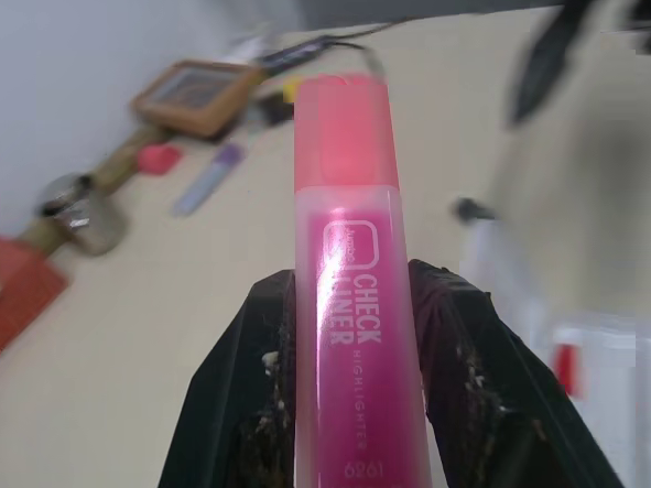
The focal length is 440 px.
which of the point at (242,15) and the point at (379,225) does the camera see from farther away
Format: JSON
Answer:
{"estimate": "point at (242,15)"}
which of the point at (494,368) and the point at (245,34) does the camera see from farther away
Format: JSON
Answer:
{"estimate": "point at (245,34)"}
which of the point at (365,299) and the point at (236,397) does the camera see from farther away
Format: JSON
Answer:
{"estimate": "point at (365,299)"}
